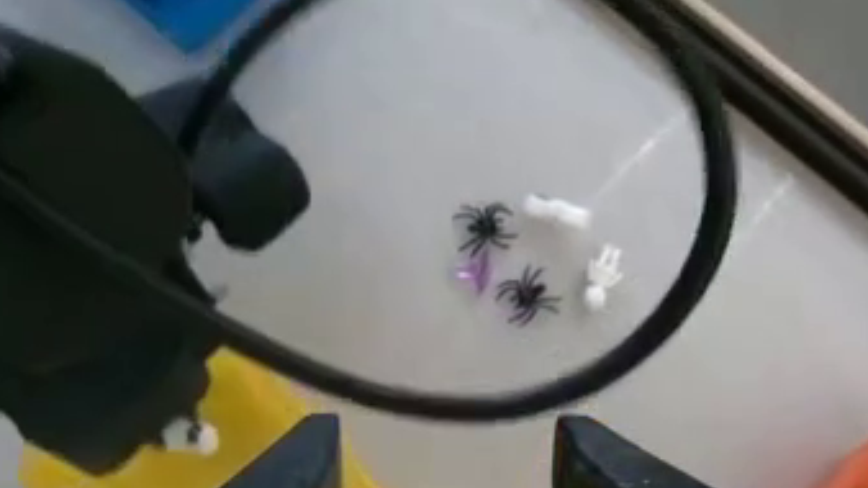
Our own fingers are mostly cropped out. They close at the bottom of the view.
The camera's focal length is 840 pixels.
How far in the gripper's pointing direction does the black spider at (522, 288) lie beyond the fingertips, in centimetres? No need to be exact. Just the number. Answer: 32
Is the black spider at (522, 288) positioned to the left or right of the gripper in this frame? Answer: right
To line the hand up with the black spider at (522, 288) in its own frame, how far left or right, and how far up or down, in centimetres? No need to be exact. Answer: right by 6; down by 8
